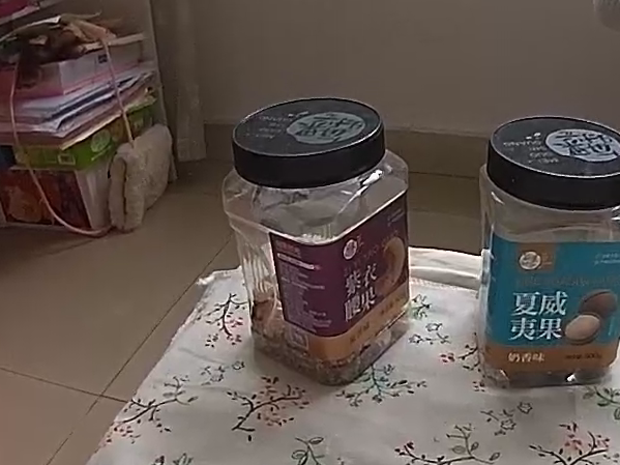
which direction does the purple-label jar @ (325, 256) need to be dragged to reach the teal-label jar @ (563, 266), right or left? right
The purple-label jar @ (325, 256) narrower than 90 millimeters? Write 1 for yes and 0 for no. 0
